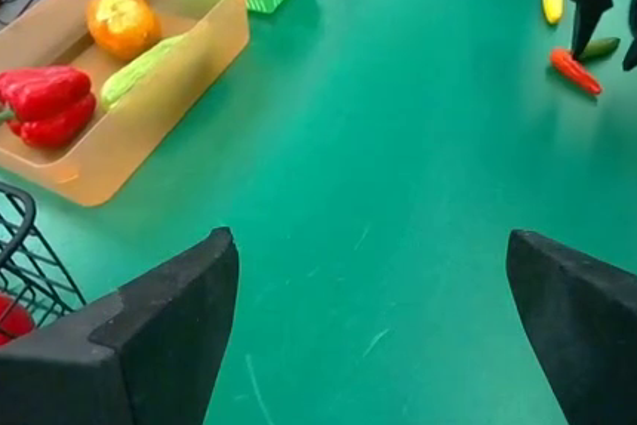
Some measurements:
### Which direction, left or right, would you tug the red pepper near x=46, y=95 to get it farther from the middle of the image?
left

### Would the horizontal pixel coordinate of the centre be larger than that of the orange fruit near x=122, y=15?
yes

